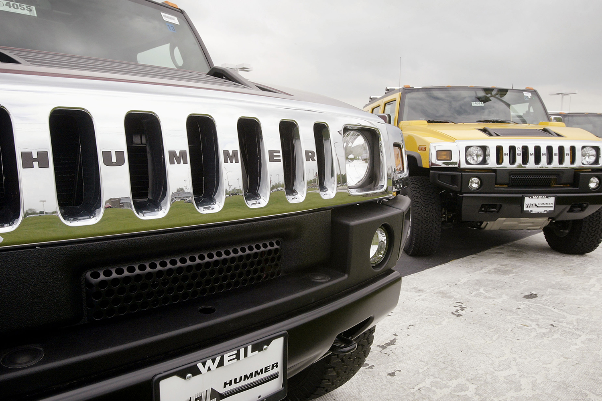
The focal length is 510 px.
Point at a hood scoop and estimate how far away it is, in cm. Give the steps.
Pixel: (519, 132)
Edges: (477, 128), (562, 135)
Apparent size = √((562 - 477)² + (135 - 128)²) = 85 px
Real size ≈ 73.5 cm
Distance = focal length × real size / apparent size = 510 × 73.5 / 85 = 441.0 cm
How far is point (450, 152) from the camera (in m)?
4.118
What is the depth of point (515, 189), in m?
4.103
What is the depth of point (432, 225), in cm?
432.7
